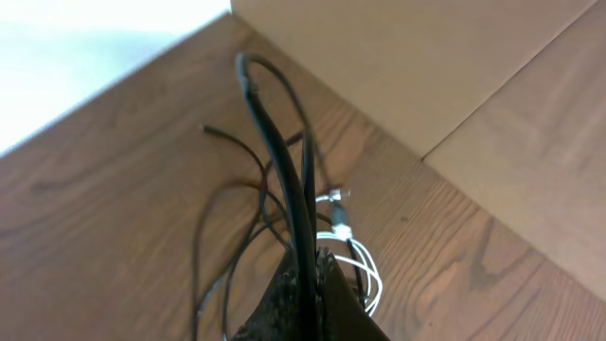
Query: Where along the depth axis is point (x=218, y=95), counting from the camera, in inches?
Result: Around 18.6 in
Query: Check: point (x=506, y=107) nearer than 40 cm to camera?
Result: Yes
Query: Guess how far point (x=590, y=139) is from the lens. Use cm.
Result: Around 27.6 cm
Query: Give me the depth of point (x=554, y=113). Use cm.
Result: Around 28.1 cm
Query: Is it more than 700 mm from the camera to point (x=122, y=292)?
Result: No
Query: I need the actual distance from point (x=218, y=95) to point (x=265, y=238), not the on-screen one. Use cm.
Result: Around 23.2 cm
